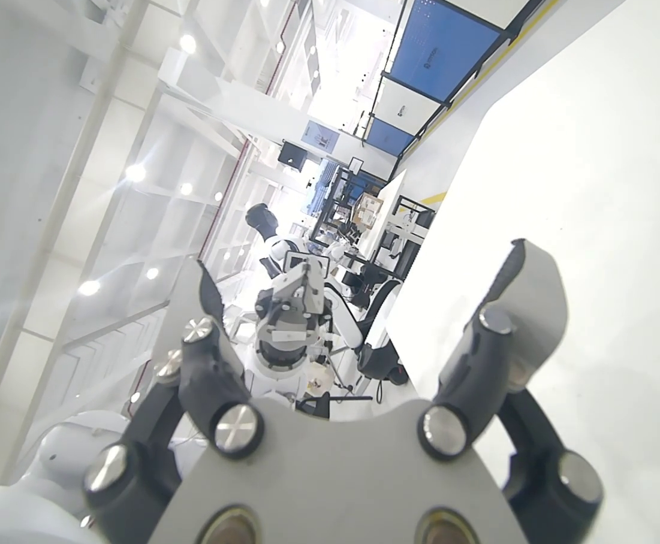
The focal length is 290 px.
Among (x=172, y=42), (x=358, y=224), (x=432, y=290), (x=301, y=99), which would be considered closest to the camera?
(x=432, y=290)

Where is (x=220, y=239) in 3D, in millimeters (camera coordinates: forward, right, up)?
(5815, -2224, 703)

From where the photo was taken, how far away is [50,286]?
3.11 metres

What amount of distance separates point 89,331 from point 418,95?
557.2 cm

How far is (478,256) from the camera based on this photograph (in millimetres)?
393

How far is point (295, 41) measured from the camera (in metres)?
5.00

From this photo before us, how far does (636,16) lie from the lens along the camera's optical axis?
0.24m

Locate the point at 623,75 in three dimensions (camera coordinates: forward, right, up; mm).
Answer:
(241, 309, 207)

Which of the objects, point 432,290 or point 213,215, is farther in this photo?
point 213,215

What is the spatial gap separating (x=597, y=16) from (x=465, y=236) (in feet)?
6.05

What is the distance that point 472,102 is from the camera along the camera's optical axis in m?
2.46

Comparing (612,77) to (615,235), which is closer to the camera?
(615,235)

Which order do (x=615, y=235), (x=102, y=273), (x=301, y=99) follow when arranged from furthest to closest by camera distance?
1. (x=301, y=99)
2. (x=102, y=273)
3. (x=615, y=235)

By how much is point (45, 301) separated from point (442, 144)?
4.72m

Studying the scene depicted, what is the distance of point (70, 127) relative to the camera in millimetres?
2762

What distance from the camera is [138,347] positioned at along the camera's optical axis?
16.351ft

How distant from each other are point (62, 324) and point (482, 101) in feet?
16.04

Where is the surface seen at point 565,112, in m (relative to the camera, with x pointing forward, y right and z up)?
(0.309, 0.306, 0.206)

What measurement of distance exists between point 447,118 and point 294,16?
4.18m

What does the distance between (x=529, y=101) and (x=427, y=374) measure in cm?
47.8

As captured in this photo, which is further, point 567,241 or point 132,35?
point 132,35

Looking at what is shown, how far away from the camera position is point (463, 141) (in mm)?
2370

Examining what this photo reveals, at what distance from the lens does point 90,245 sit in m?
3.10
